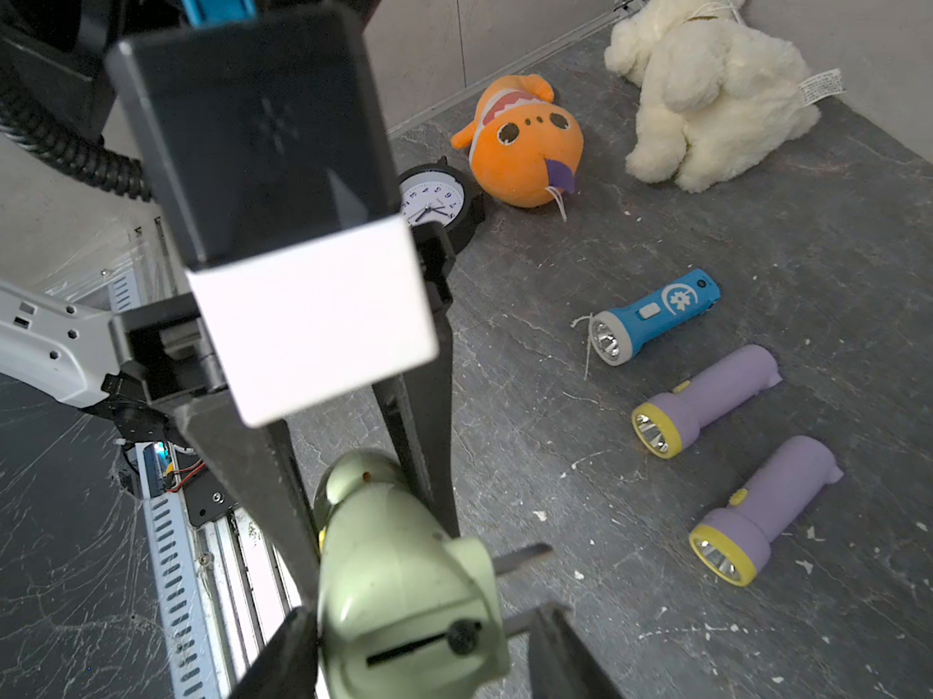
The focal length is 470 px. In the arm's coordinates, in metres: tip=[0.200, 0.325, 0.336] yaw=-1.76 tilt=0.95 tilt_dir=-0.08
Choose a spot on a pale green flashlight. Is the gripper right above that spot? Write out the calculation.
Pale green flashlight: at (407, 593)
Going straight down, the gripper lands at: (432, 626)
Offset right in the image: about -0.005 m
Offset up in the image: about 0.006 m
Image right, in the arm's axes = (cos(yaw), sin(yaw)) = (cos(-1.76), sin(-1.76)) = (-0.188, -0.982)
Image up, in the arm's axes = (-sin(yaw), cos(yaw)) = (0.982, -0.188)
Move = offset right * image right + offset up * image up = -0.005 * (-0.188, -0.982) + 0.006 * (0.982, -0.188) = (0.007, 0.004) m
Target = tip + move = (0.200, 0.325) + (0.007, 0.004) = (0.207, 0.329) m
Length of the move = sqrt(0.007^2 + 0.004^2) = 0.008 m
Lined up (within 0.02 m)? 0.008 < 0.02, so yes
